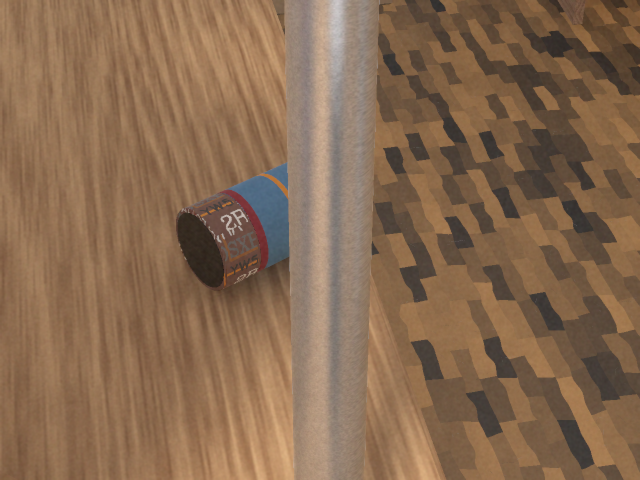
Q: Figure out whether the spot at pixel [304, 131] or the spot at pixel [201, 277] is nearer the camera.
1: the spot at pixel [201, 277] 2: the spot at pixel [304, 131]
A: 2
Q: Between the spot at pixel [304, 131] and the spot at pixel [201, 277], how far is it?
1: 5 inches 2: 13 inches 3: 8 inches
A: 3
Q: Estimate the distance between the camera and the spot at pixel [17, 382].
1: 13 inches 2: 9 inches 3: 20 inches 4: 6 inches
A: 1
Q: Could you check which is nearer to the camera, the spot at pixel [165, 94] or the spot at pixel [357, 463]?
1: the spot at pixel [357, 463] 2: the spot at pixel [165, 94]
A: 1
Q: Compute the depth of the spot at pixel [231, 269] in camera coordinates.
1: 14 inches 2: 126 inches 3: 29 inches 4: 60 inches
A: 1
